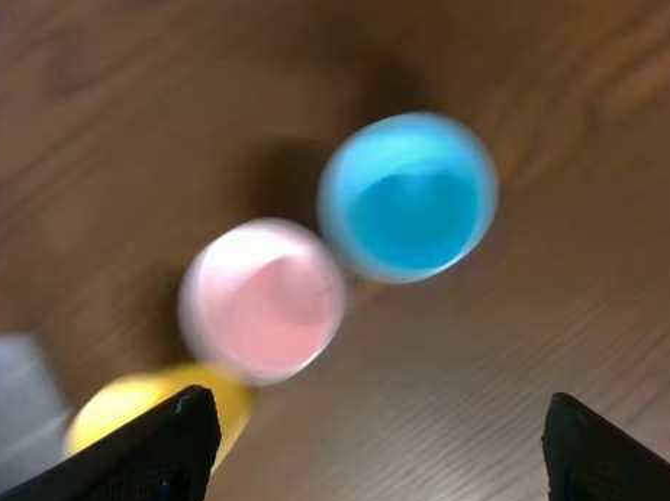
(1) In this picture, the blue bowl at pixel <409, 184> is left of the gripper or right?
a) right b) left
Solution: a)
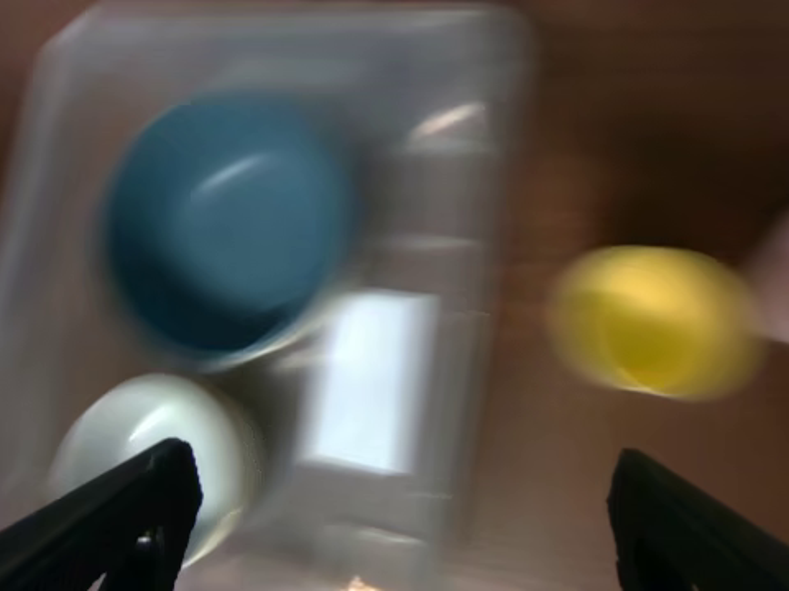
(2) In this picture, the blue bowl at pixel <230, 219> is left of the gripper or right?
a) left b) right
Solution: a)
